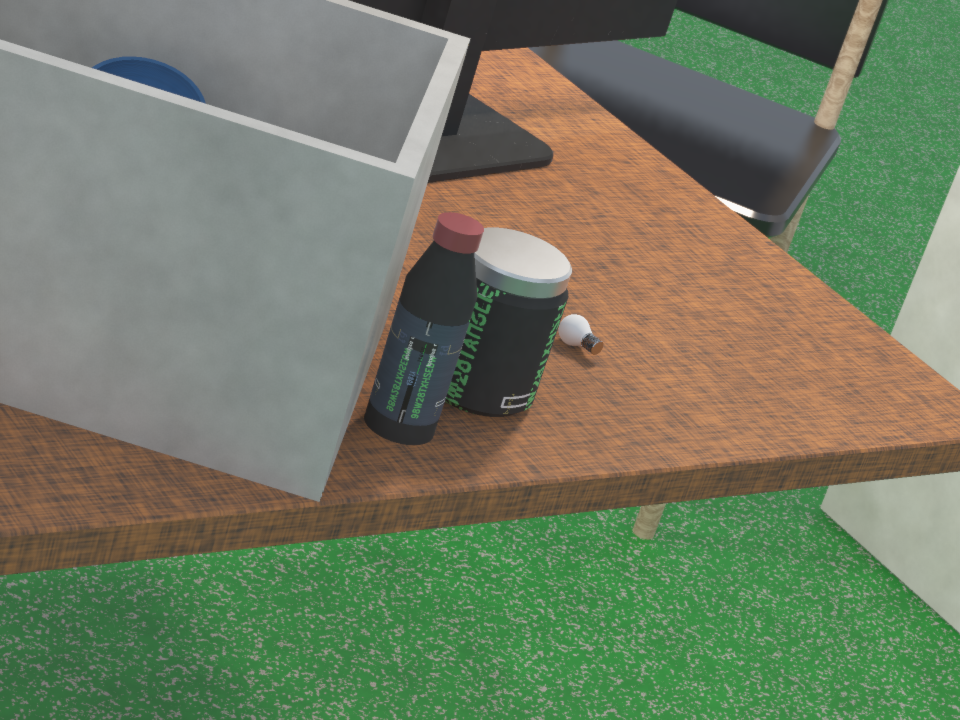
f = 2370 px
Prompt: Planning a pinch grasp: is the jar narrower than the 0.1 meters finger gap? (Y/N)
Response: Y

Prompt: Find the bigger object: the bottle or the jar.
Response: The bottle

Prompt: Judging by the image, how wide do you think the bottle is, in m?
Response: About 0.05 meters

